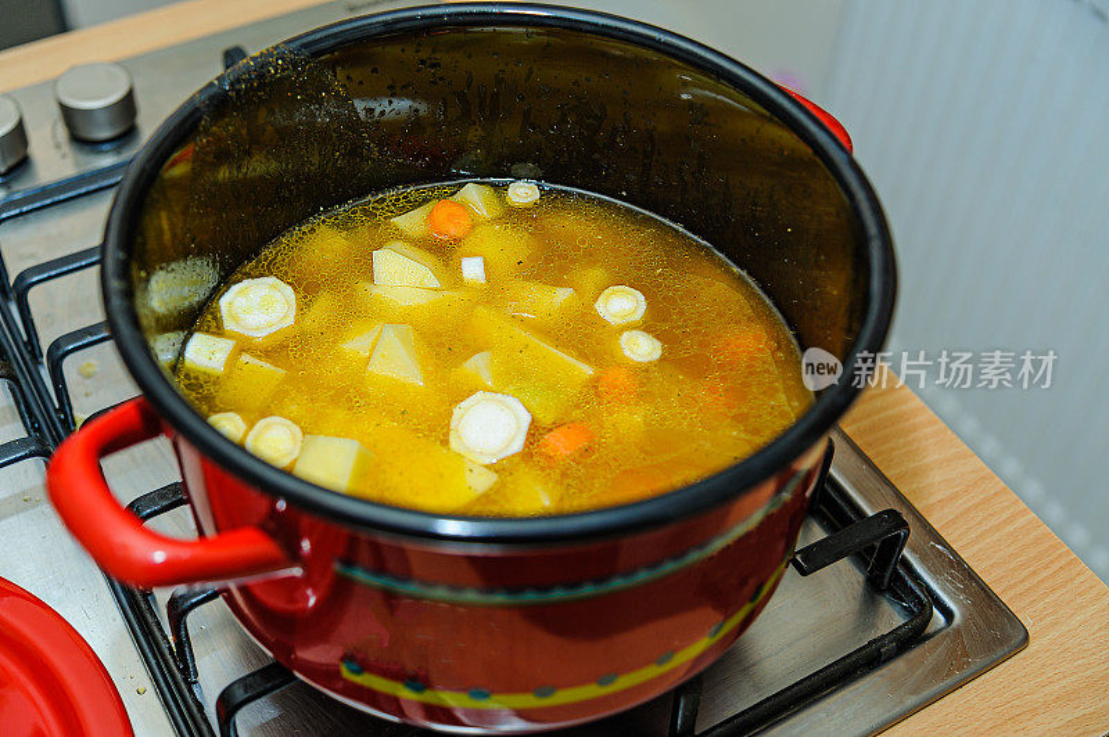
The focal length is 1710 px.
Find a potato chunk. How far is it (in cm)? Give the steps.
Position in the image: (528, 365)
Edges: (472, 313), (571, 405)
Span in the image = sqrt((571 - 472)^2 + (405 - 313)^2) = 135 px
Physical span ≈ 4.9 cm
Distance = focal length * physical span / span in the image = 1710 * 4.9 / 135 = 62.1 cm
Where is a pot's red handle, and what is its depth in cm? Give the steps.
Position in the image: (126, 529)
Edges: (57, 452), (243, 576)
Span in the image = sqrt((243 - 57)^2 + (576 - 452)^2) = 224 px
Physical span ≈ 6.3 cm
Distance = focal length * physical span / span in the image = 1710 * 6.3 / 224 = 48.1 cm
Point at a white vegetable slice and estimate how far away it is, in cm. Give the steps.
Position in the image: (488, 427)
Edges: (451, 438), (530, 414)
Span in the image = sqrt((530 - 451)^2 + (438 - 414)^2) = 83 px
Physical span ≈ 2.8 cm
Distance = focal length * physical span / span in the image = 1710 * 2.8 / 83 = 57.7 cm
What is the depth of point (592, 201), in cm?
70.1
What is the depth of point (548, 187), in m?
0.70
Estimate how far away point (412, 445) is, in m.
0.59
